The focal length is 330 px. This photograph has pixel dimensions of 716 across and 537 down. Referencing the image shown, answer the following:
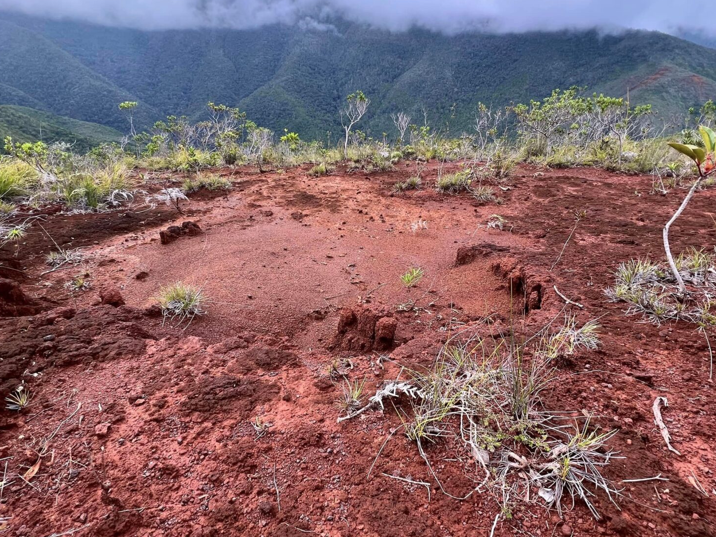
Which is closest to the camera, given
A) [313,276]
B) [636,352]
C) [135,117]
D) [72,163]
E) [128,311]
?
[636,352]

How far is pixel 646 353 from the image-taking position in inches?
69.8

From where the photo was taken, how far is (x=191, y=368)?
6.12 ft

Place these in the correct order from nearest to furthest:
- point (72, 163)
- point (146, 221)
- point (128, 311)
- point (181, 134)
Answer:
point (128, 311)
point (146, 221)
point (72, 163)
point (181, 134)

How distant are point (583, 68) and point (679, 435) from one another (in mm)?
68325

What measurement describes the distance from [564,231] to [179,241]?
4.71 meters

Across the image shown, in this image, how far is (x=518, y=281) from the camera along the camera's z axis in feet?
9.03

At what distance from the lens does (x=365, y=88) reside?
63068 millimetres

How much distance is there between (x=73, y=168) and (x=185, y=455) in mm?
7576

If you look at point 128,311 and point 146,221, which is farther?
point 146,221

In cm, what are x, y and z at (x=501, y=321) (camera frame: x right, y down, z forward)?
(103, 38, 237)

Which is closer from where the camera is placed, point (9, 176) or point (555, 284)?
point (555, 284)

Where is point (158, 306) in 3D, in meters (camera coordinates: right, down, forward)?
(-1.58, 0.30, 2.58)

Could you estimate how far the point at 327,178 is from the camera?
7.44 metres

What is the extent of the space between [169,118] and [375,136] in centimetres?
3421

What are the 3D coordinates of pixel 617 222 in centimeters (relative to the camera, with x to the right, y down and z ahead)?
(314, -55, 397)

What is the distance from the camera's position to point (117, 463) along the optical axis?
130 centimetres

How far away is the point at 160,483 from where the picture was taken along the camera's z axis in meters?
1.22

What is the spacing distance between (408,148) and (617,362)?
29.3 ft

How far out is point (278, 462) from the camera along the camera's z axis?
1.31 metres

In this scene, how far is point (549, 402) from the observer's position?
1482 millimetres

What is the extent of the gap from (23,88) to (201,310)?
8473 cm
